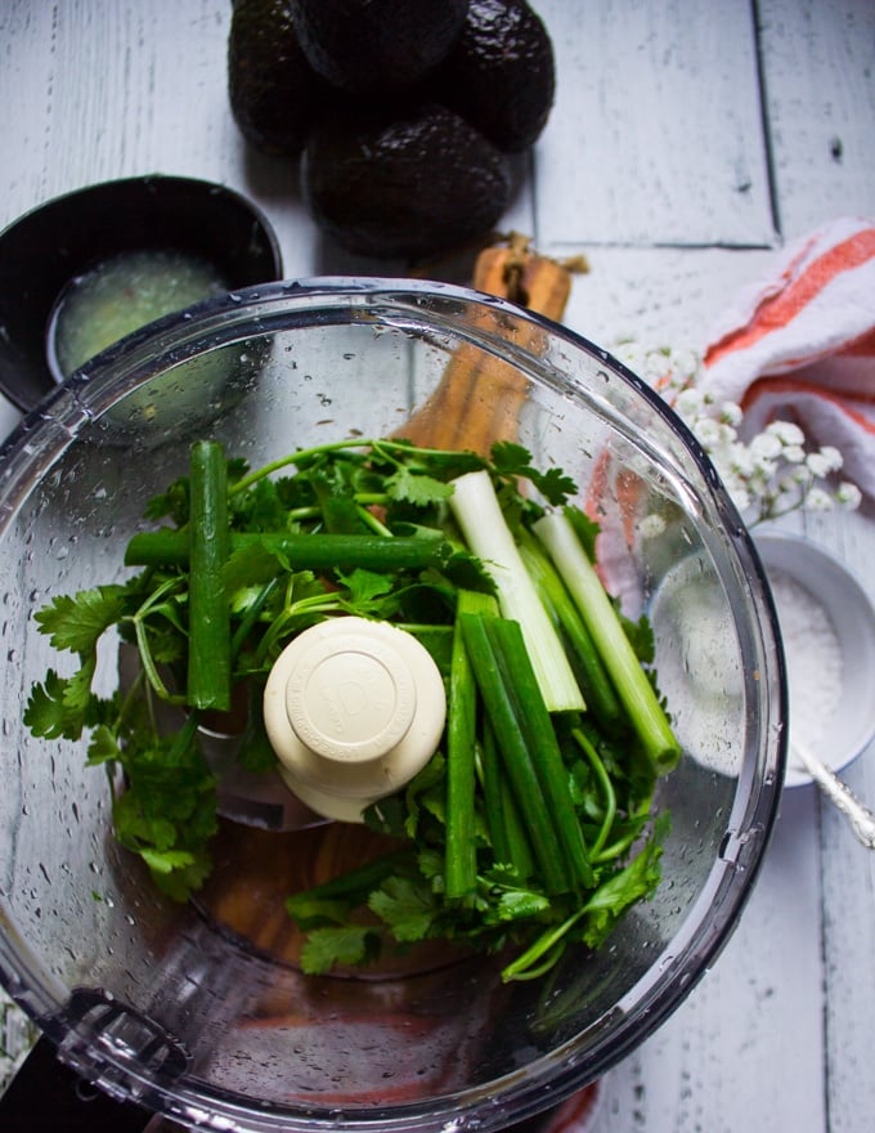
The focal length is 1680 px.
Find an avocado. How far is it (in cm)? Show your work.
Pixel: (404, 180)
Endpoints: (301, 178), (510, 186)
Size in pixels = sqrt((510 - 301)^2 + (186 - 178)^2) = 209 px
Actual size: about 8.4 cm
Depth = focal length * actual size / size in pixels = 1680 * 8.4 / 209 = 67.5 cm
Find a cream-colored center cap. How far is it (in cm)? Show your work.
Pixel: (351, 712)
Endpoints: (323, 813), (380, 622)
Size in pixels = sqrt((380 - 323)^2 + (813 - 622)^2) = 199 px
Actual size: about 6.7 cm
Depth = focal length * actual size / size in pixels = 1680 * 6.7 / 199 = 56.6 cm
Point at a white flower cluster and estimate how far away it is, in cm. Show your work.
Pixel: (754, 458)
Endpoints: (620, 345), (849, 510)
Size in pixels = sqrt((849 - 620)^2 + (510 - 345)^2) = 282 px
Actual size: about 11.3 cm
Depth = focal length * actual size / size in pixels = 1680 * 11.3 / 282 = 67.3 cm
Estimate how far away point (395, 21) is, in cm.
63.9
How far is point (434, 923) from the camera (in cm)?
58.4
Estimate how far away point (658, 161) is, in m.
0.74
